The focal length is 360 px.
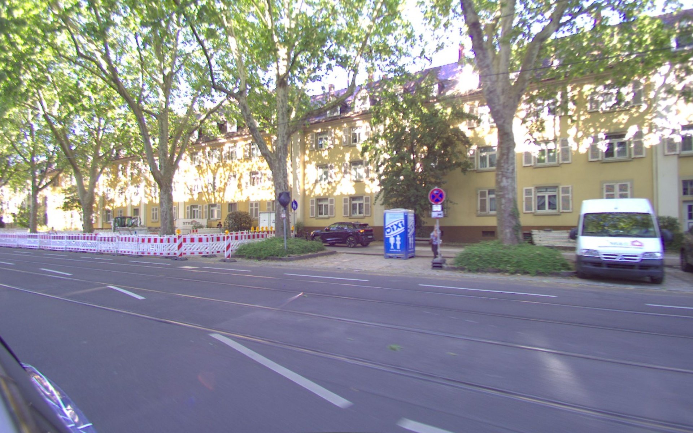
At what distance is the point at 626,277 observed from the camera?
399 inches

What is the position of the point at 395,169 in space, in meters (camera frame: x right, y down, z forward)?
(3.75, -3.07, 24.78)

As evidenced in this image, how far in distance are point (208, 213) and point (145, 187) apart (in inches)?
482

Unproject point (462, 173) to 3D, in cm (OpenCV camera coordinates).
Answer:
(848, -289, 2527)

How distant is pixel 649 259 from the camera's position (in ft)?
30.2

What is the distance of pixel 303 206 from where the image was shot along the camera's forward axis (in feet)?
106

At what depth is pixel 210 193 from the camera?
38.4 m

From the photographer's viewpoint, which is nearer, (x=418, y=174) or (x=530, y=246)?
(x=530, y=246)

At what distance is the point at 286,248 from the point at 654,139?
20.8 meters

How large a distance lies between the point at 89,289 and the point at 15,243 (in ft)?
88.3

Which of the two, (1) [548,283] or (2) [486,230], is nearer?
(1) [548,283]

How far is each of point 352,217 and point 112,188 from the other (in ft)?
123

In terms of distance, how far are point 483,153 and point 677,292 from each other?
1765 cm

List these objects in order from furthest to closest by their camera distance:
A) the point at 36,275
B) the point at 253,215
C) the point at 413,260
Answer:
1. the point at 253,215
2. the point at 413,260
3. the point at 36,275

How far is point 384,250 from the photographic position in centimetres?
1998

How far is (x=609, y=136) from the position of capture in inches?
891

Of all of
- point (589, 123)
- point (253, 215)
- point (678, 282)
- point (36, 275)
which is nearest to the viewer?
point (678, 282)

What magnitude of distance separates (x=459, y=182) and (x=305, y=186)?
1353 cm

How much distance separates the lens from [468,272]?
1184 centimetres

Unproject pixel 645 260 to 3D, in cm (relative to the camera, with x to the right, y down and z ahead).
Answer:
(779, 112, 922)

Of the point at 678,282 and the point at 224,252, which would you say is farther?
the point at 224,252

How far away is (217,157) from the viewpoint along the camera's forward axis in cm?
3786

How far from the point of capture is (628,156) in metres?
20.4
